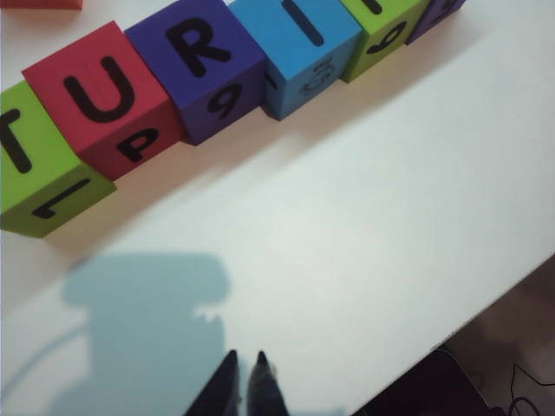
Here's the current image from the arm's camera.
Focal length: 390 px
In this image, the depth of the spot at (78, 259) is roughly 22.3 centimetres.
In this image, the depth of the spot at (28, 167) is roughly 17.9 centimetres.
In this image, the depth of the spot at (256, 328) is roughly 22.2 centimetres.
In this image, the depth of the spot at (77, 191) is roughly 20.2 centimetres.
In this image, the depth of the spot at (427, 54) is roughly 26.2 centimetres.
